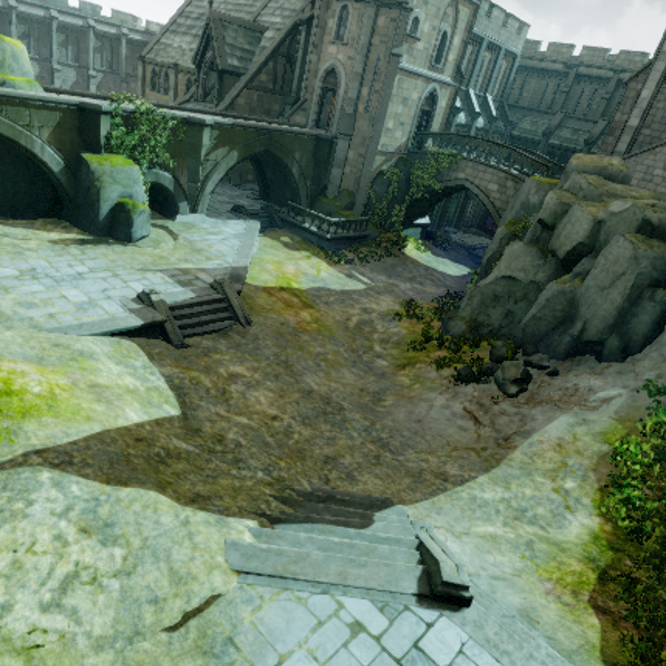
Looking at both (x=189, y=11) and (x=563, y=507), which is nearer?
(x=563, y=507)

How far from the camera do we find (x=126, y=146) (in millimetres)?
22020

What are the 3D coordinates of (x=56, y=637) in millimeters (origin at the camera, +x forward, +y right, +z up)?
(6242, -3748, -4127)

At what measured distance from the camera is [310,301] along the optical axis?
73.9ft

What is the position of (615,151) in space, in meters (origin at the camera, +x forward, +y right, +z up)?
(28.82, 15.31, 9.82)

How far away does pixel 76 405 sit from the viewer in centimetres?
1019

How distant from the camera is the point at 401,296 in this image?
2703 centimetres

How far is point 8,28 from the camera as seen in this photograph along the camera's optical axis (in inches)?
1828

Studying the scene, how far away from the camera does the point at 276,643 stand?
7.10 m

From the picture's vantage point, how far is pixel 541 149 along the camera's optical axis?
147 ft

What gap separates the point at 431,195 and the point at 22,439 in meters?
31.4

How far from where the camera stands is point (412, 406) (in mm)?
16442

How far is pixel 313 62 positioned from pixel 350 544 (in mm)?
31811

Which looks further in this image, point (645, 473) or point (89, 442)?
point (645, 473)

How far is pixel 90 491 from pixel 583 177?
69.0 ft

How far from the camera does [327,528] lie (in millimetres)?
9698

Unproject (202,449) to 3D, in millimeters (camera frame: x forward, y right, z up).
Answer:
(11351, -3105, -2776)

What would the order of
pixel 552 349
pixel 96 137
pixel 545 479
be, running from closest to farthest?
pixel 545 479
pixel 552 349
pixel 96 137

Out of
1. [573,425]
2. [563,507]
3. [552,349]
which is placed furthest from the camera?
[552,349]

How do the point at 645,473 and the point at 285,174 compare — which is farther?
the point at 285,174

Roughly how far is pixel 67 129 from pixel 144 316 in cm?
1042

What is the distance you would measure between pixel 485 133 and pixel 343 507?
41.0 metres

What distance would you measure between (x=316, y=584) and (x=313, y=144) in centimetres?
2764
